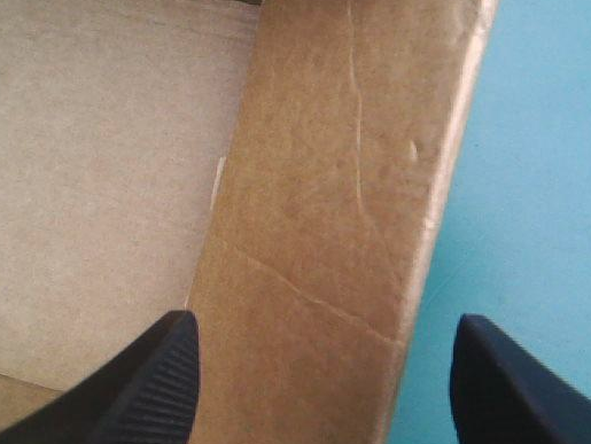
the point at (119,219) camera distance ... 0.24 meters
the point at (17,36) camera distance ... 0.24 meters
the point at (56,52) camera distance ... 0.24 meters
the point at (245,64) camera distance ... 0.23 meters
the point at (2,23) camera distance ... 0.24 meters
the point at (469,240) camera distance ... 0.22 meters
